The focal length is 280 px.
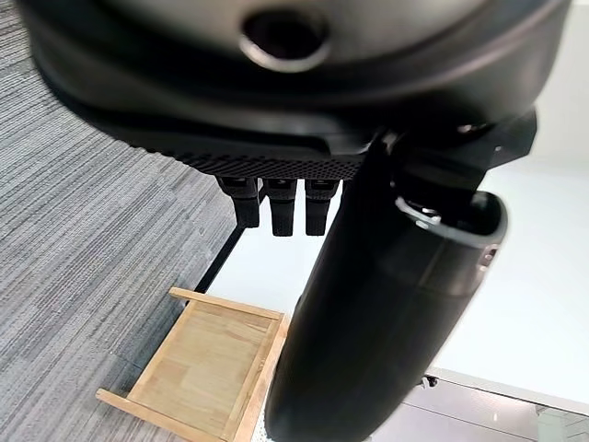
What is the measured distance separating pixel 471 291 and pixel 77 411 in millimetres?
1067

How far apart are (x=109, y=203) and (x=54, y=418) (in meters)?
0.565

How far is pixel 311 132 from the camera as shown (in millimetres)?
60

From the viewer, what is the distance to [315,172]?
3.65 inches

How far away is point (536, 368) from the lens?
80.4 centimetres

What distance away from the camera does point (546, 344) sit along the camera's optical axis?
840 millimetres

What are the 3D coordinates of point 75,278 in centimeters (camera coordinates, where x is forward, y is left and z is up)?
(69.9, 58.1, -11.5)

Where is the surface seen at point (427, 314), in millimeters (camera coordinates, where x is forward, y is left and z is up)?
(62, -26, -18)

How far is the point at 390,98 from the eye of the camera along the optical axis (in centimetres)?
4.9

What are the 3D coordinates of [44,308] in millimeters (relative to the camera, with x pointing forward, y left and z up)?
(642, 609, -175)

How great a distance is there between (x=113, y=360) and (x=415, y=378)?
1.037 meters

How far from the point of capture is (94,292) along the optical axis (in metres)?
0.749

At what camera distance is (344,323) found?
66 millimetres

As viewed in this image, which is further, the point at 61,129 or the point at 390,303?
the point at 61,129

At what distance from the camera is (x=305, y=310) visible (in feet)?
0.250

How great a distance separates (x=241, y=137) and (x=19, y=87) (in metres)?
0.769

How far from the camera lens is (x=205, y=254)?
3.797ft

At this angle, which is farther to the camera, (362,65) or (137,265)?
(137,265)

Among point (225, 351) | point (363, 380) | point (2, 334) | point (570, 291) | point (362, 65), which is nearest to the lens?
point (362, 65)

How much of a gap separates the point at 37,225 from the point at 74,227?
7.5 centimetres

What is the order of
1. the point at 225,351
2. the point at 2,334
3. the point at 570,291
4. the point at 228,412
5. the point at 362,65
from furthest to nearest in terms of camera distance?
the point at 570,291 > the point at 225,351 > the point at 228,412 > the point at 2,334 > the point at 362,65

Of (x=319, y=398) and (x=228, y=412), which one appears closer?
(x=319, y=398)

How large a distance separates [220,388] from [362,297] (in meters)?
0.852
